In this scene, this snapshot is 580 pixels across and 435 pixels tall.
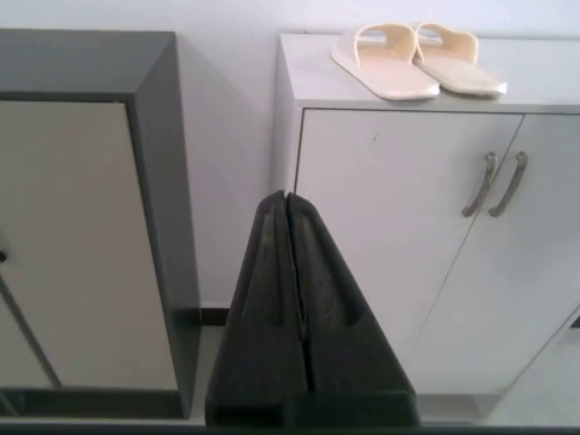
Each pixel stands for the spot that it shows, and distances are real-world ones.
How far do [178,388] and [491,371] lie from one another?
63.1cm

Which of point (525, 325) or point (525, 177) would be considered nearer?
point (525, 177)

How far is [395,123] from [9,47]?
20.19 inches

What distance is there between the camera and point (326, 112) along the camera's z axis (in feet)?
1.540

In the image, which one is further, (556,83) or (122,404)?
(122,404)

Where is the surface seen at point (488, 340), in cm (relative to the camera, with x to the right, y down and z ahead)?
(37.5, 23.3, 78.0)

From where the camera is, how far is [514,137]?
51.1 centimetres

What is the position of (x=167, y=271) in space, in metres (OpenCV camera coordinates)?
(-0.184, 0.081, 0.579)

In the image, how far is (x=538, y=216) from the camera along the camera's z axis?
59.2 centimetres

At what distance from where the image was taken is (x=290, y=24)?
64.3 cm

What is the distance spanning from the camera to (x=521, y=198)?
1.865 ft

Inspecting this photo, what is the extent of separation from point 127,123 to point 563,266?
2.228ft

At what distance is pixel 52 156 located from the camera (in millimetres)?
418

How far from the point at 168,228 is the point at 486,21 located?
0.608m

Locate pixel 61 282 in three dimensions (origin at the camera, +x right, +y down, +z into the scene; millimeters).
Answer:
(-326, 92, 533)

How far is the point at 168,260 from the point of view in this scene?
58.7cm

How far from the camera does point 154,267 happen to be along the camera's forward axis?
53.8 cm

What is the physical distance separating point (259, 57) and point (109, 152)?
0.350 meters

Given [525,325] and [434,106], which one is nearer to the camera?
[434,106]

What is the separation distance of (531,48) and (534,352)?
55.7 cm

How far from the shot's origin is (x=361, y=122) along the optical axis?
47.9 centimetres
